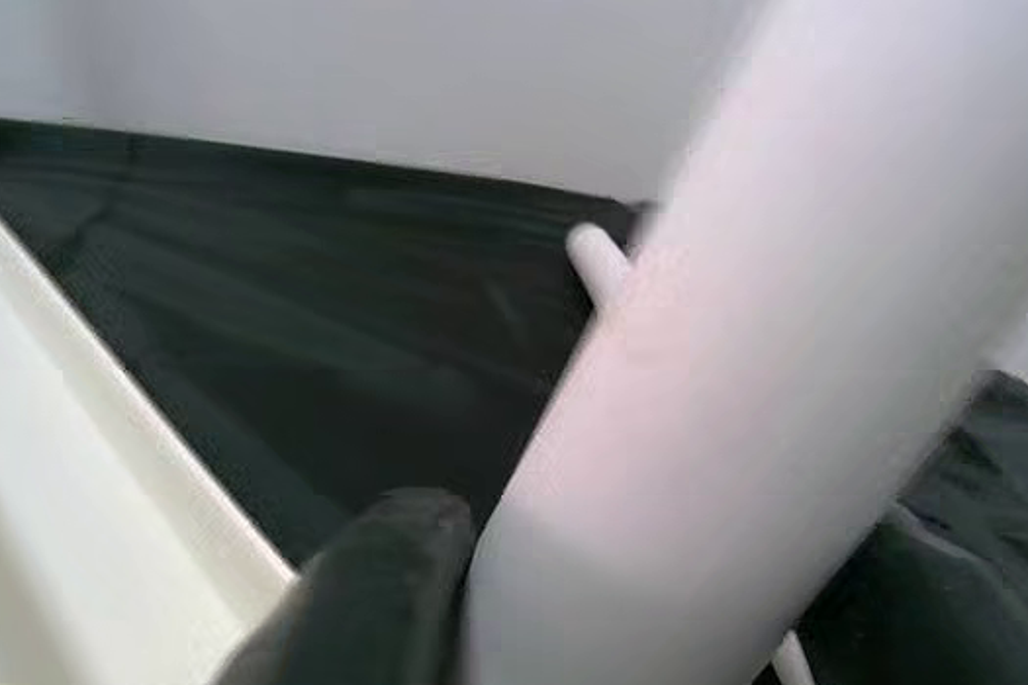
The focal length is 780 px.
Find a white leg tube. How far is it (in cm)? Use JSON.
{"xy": [905, 151], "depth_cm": 5.9}
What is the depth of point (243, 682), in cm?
6.1
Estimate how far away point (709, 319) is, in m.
0.064
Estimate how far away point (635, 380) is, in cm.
6.8
